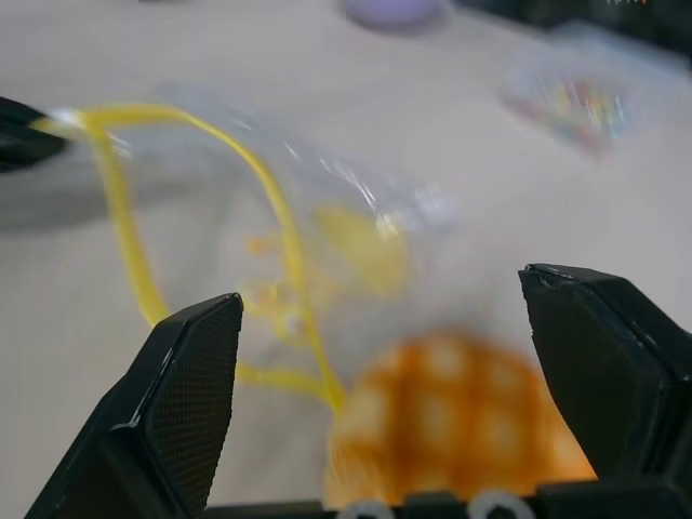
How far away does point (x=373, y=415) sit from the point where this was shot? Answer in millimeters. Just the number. 139
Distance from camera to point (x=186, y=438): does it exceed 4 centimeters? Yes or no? Yes.
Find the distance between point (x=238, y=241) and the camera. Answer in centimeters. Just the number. 21.9
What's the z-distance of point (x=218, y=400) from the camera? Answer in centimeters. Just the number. 8.6
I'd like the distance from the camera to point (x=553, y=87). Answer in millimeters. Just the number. 402
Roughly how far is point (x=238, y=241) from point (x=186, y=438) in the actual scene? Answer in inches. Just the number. 6.2
